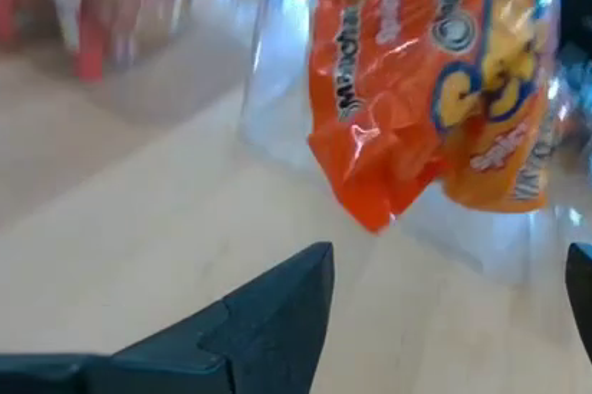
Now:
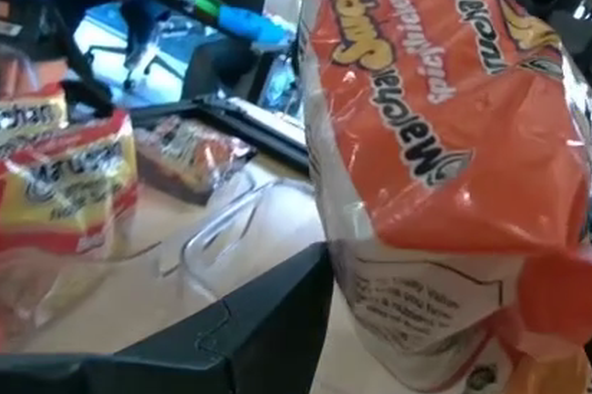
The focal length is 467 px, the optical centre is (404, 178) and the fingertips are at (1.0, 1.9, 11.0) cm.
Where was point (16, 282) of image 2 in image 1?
[110, 5]
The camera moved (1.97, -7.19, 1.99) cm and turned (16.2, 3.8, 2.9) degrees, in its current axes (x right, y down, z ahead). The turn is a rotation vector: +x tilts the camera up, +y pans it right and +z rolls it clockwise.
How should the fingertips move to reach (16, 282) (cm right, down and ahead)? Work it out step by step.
Same point in image 1: (110, 5)
Lens distortion: small
Corrected for the turn = (110, 5) rotated by (-16.2, -3.8, -2.9) degrees = (78, 155)
Shift in y = 155 − 282 = -127 px
Pixels from centre = 155 − 178 = -23 px
Depth = (focal length × move down − pixels from centre × move ahead) ÷ shift = (467 × (-7.19) − (-23) × 1.99) ÷ (-127) = (-3357.73 − (-45.77)) ÷ (-127) = -3311.96 ÷ (-127) = 26.1 cm
Right of the camera ≈ -22.0 cm
Down from the camera ≈ 5.9 cm
Offset = (right, down, depth) − fingertips = (-22.0, 5.9, 26.1) − (1.0, 1.9, 11.0) = (-23.0, 4.0, 15.1) cm
Between the fingers? no
